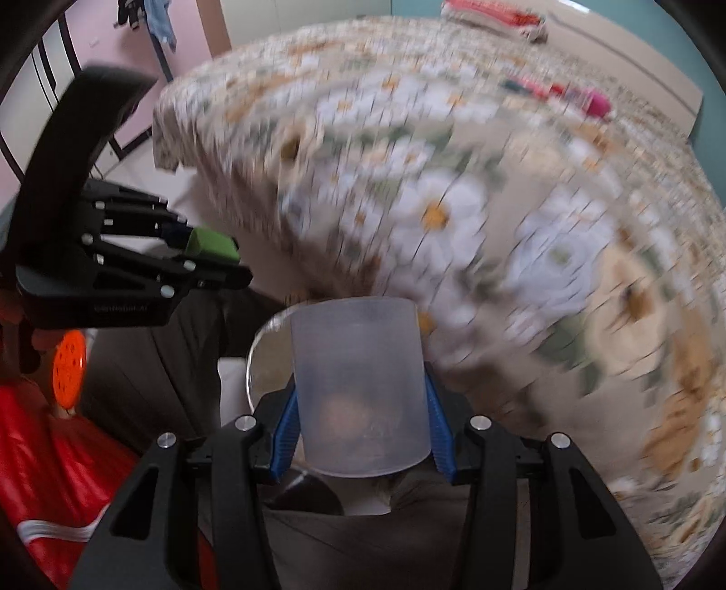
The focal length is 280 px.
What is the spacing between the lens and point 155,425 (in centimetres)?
19.5

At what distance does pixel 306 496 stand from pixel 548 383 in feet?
1.82

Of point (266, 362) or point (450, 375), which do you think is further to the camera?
point (266, 362)

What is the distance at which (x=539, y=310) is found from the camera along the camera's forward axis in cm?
14.7

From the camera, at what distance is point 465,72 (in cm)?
32.1

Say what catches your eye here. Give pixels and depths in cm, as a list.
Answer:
- translucent plastic cup [358, 390]: 8.7 cm

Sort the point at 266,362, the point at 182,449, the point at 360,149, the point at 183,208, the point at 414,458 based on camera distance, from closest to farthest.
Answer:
1. the point at 182,449
2. the point at 414,458
3. the point at 360,149
4. the point at 266,362
5. the point at 183,208

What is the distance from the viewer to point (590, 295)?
133mm

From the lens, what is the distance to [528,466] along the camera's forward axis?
6.0 cm

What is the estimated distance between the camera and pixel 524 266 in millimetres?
155

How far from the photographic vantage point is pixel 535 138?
0.19m

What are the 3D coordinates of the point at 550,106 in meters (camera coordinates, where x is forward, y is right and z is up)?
(0.279, 0.286, 0.304)

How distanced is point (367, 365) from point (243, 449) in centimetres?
4.7

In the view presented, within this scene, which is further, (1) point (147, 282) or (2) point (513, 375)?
(2) point (513, 375)

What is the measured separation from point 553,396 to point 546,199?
0.14m

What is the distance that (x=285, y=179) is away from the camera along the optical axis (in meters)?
0.26

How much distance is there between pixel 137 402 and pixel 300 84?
0.41 metres

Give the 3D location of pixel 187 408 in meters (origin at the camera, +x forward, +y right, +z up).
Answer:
(0.249, -0.202, -0.120)
